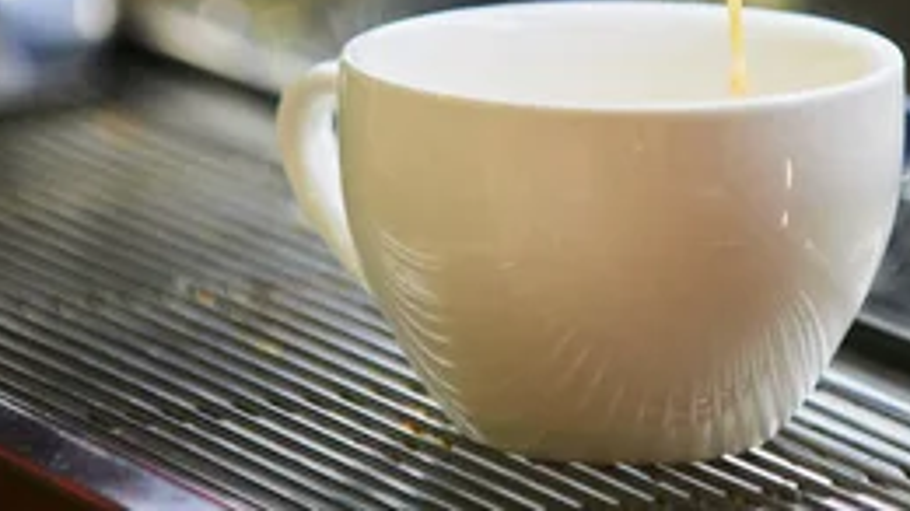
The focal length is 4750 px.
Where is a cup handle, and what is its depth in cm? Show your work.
Pixel: (316, 159)
Edge pixels: (302, 75), (355, 278)
Size in the image = √((355 - 302)² + (278 - 75)²) = 210 px
Physical size ≈ 3.2 cm
Distance from the camera = focal length × physical size / size in the image = 4750 × 3.2 / 210 = 72.4 cm
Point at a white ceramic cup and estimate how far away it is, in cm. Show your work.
Pixel: (607, 211)
Edge pixels: (292, 183), (887, 239)
Size in the image = √((887 - 292)² + (239 - 183)²) = 598 px
Physical size ≈ 8.4 cm
Distance from the camera = focal length × physical size / size in the image = 4750 × 8.4 / 598 = 66.7 cm
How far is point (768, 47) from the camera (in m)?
0.710
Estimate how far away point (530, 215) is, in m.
0.657
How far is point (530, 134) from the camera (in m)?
0.656
